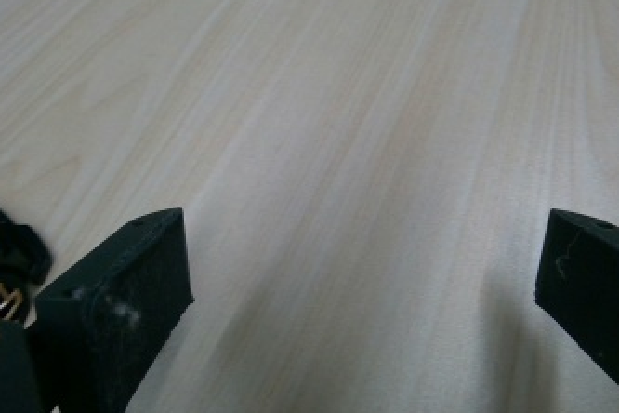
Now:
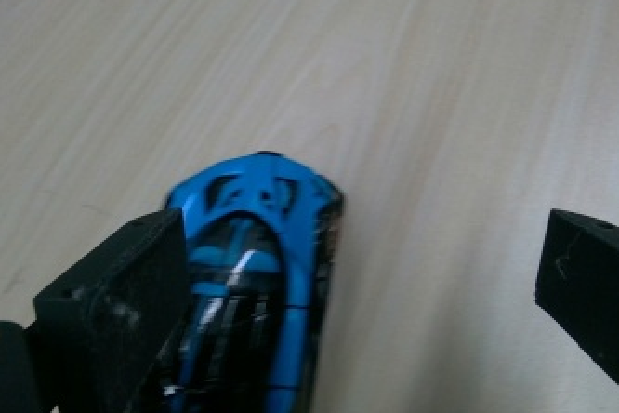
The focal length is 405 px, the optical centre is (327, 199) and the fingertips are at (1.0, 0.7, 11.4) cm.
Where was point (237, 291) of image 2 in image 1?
out of view
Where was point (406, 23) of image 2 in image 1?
[203, 34]
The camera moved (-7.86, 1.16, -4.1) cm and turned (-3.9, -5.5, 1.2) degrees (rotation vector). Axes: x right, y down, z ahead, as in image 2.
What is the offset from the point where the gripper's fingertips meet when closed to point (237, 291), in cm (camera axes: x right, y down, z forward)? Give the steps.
In image 1: out of view, so can't triangulate
Estimated depth ≈ 13.1 cm
Right of the camera = (x - centre x) × depth / focal length = (237 - 327) × 13.1 / 405 = -2.9 cm
Down from the camera = (y - centre y) × depth / focal length = (291 - 199) × 13.1 / 405 = 3.0 cm
From the fingertips = (right, down, depth) - fingertips = (-2.9, 3.0, 13.1) - (1.0, 0.7, 11.4) = (-3.9, 2.3, 1.7) cm
Between the fingers? no
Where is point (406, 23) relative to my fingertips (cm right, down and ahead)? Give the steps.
In image 1: (203, 34)
Lens distortion: small
Without the rotation = (203, 34) rotated by (3.9, 5.5, -1.2) degrees = (238, 8)
Parallax in x = 238 - 406 = -168 px
Pixels from centre = 238 - 327 = -89 px
Depth = (focal length × move right - pixels from centre × move ahead) / parallax = (405 × (-7.86) - (-89) × (-4.1)) / (-168) = (-3183.3 - 364.9) / (-168) = -3548.2 / (-168) = 21.1 cm
Right of the camera = (x - centre x) × depth / focal length = (406 - 327) × 21.1 / 405 = 4.1 cm
Down from the camera = (y - centre y) × depth / focal length = (23 - 199) × 21.1 / 405 = -9.2 cm
From the fingertips = (right, down, depth) - fingertips = (4.1, -9.2, 21.1) - (1.0, 0.7, 11.4) = (3.1, -9.9, 9.7) cm
Between the fingers? no
